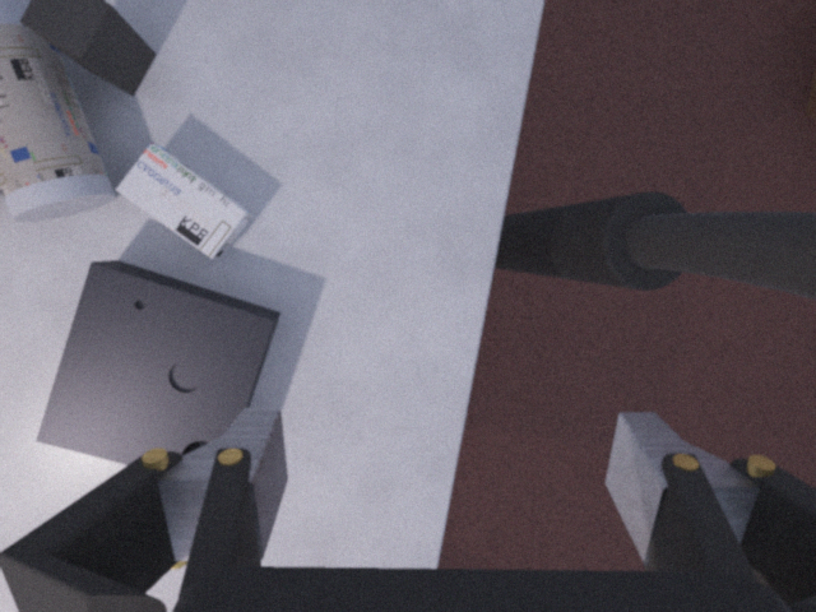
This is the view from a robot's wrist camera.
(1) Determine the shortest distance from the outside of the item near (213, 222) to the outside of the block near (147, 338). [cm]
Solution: 2.9
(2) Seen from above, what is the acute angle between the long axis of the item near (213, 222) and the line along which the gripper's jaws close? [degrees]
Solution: 37
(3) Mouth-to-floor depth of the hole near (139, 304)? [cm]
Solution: 0.4
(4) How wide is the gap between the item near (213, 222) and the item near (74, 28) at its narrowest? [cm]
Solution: 4.6
